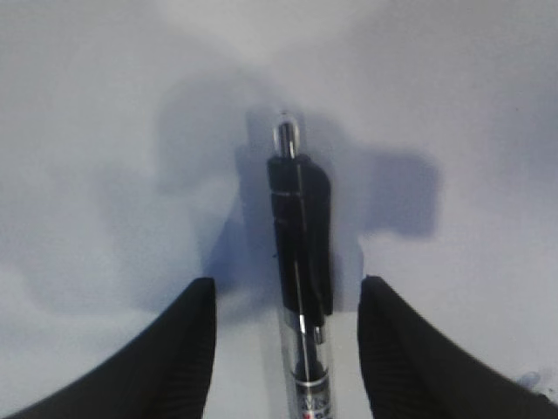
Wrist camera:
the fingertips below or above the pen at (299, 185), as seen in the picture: Below
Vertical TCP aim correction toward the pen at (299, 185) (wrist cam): Up
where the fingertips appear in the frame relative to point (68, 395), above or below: Above
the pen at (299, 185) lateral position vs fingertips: Right: 0.1 in
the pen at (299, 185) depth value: 4.3 in
